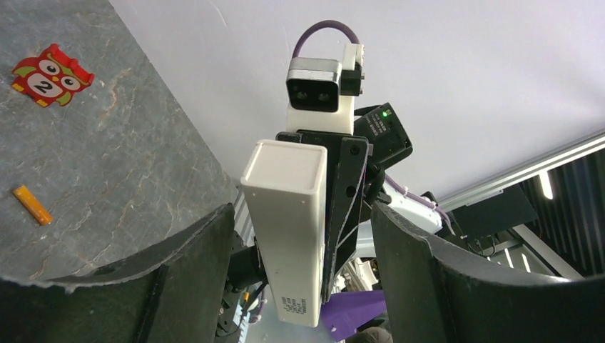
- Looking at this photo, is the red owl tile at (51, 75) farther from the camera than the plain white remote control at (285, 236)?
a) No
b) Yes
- b
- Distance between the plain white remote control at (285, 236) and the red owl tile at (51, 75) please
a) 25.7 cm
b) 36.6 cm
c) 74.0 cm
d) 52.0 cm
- b
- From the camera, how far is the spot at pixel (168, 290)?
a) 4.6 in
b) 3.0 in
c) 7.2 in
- b
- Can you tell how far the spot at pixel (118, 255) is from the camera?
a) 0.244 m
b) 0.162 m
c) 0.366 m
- c
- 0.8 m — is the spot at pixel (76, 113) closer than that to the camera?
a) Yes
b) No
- a
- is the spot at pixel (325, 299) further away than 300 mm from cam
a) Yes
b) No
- b
